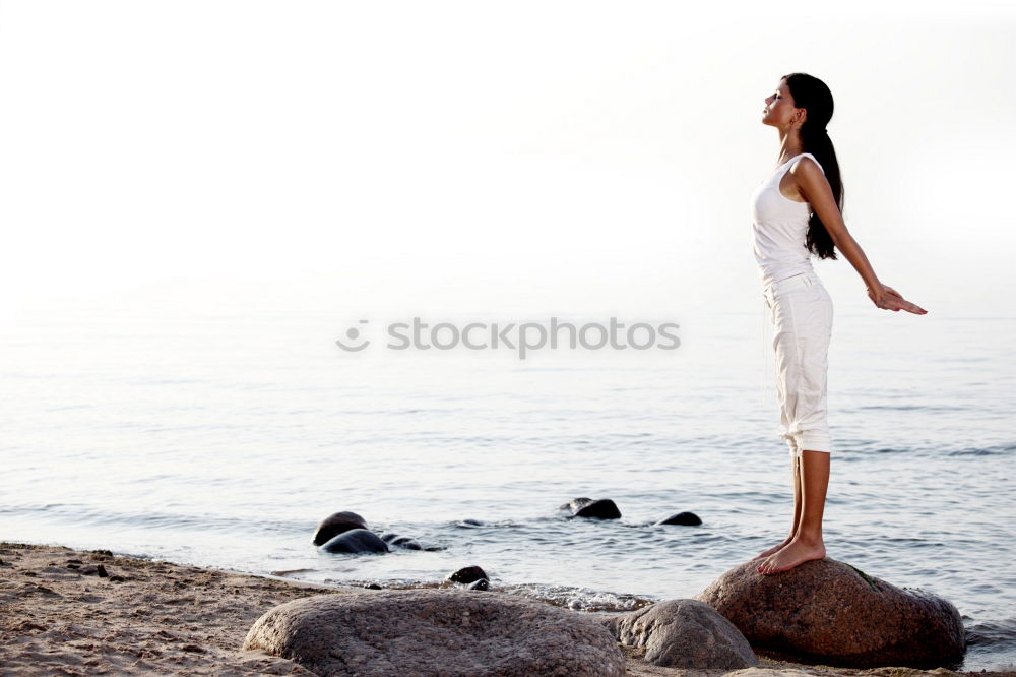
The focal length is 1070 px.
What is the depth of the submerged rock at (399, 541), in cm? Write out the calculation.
Endpoints: (380, 537), (424, 548)
True span ≈ 38.1 cm
Span in the image = √((424 - 380)² + (548 - 537)²) = 45 px
Distance from the camera = focal length × true span / span in the image = 1070 × 38.1 / 45 = 905.9 cm
